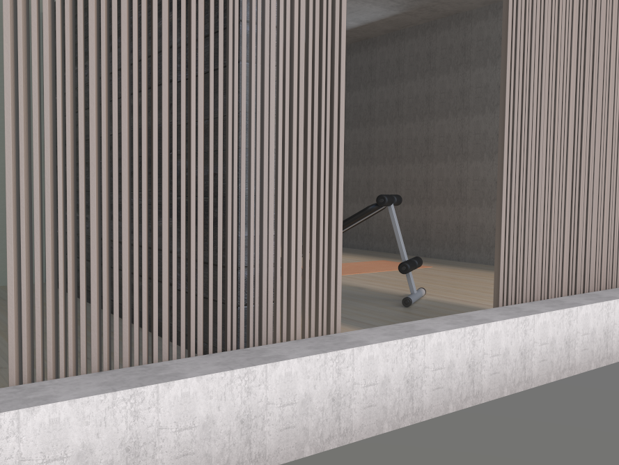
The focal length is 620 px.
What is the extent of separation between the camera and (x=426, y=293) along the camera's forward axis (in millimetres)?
4739

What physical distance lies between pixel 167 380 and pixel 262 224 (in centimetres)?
62

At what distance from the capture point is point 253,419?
176cm

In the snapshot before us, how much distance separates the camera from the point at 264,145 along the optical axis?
77.9 inches

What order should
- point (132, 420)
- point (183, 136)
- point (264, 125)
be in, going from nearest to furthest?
point (132, 420)
point (183, 136)
point (264, 125)

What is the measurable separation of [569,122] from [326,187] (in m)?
1.55

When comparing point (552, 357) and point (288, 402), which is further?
point (552, 357)

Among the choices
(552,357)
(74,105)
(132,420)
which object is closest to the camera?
(132,420)

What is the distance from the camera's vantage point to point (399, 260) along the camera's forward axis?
7033mm

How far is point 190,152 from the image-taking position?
1.83 metres

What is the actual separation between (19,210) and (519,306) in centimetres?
210

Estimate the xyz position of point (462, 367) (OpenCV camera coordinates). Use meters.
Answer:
(0.57, 0.50, 2.32)

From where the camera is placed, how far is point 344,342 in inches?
80.6

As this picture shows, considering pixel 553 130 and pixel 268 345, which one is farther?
pixel 553 130

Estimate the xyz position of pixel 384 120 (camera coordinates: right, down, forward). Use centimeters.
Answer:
(96, -143, 788)

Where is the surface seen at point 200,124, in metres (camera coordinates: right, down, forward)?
(-0.33, -0.32, 1.83)

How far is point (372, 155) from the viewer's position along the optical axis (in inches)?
318

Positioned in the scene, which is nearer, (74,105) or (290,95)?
(74,105)

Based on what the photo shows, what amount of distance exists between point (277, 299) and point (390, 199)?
235 centimetres

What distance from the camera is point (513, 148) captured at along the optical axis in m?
2.78

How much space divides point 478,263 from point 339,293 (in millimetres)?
4919

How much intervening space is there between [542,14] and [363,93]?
5.40 m

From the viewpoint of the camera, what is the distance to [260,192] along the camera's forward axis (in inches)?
80.4
